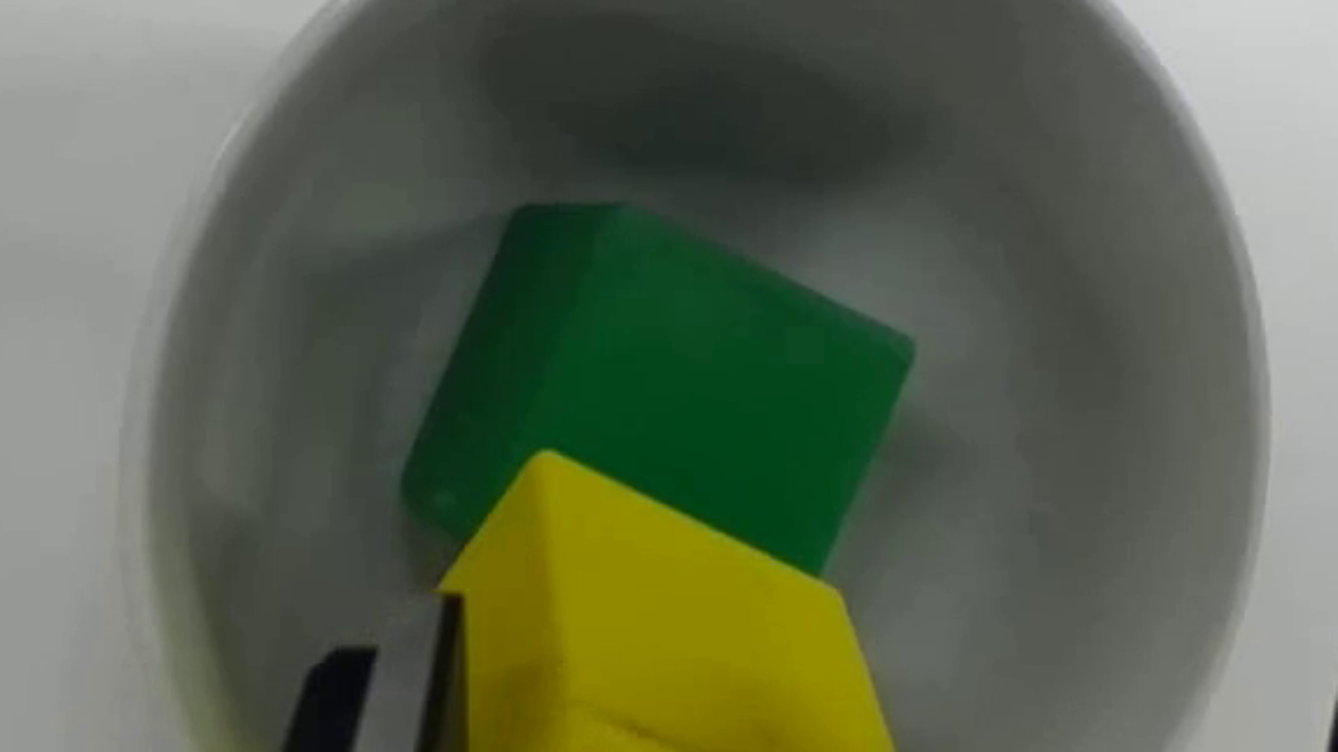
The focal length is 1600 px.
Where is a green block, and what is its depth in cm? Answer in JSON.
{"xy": [657, 358], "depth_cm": 21.2}
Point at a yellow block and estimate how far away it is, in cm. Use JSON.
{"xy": [678, 736], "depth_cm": 16.7}
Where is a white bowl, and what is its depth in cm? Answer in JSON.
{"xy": [720, 31], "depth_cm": 22.8}
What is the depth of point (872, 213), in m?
0.257
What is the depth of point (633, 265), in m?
0.210
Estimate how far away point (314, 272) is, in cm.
23.9
